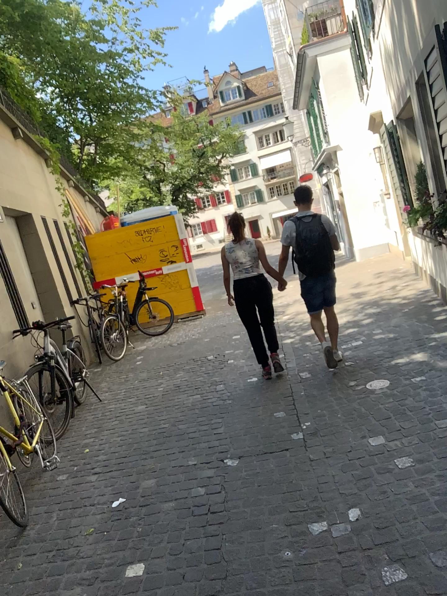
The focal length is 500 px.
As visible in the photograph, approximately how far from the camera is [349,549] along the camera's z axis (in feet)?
7.31

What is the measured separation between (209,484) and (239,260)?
2.32 metres

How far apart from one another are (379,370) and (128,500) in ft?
7.93

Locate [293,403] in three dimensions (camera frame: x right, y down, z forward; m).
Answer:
(0.58, 0.90, 4.20)

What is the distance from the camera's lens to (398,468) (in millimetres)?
2758

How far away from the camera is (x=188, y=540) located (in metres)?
2.53

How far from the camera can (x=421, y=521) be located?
2268 millimetres

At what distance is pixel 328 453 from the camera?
10.3 feet

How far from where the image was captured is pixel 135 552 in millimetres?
2521

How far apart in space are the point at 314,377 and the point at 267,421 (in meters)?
0.94

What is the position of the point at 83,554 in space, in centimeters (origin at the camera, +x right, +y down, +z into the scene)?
(-73, 134, 260)

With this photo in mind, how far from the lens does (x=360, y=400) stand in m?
3.86

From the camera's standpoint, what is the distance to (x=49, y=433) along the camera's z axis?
14.8 ft

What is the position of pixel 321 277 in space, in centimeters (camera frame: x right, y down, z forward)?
(91, -18, 469)

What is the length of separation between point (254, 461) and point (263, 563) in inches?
41.3

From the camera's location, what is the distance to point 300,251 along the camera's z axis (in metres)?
4.55
